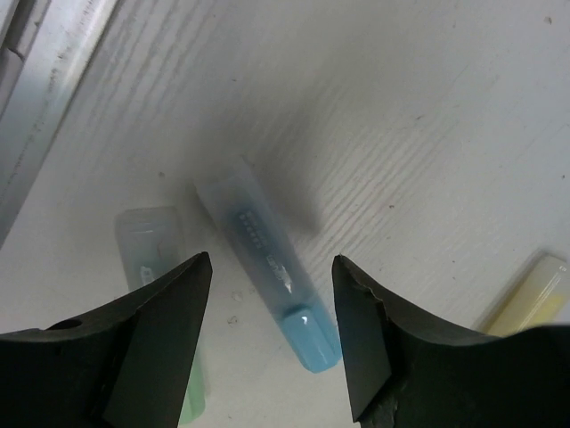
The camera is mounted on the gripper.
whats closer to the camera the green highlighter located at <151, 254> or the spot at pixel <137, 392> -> The spot at pixel <137, 392>
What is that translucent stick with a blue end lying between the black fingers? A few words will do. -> A marker, likely a blue highlighter
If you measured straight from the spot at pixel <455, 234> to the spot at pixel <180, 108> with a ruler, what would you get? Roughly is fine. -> About 6 inches
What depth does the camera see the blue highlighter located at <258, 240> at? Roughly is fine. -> About 6 inches
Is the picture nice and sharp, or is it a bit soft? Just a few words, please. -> A bit soft and blurry
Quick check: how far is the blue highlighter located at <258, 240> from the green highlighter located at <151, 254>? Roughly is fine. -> About 2 inches
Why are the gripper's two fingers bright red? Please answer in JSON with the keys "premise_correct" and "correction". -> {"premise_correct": false, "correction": "The gripper's two fingers are black, not bright red."}
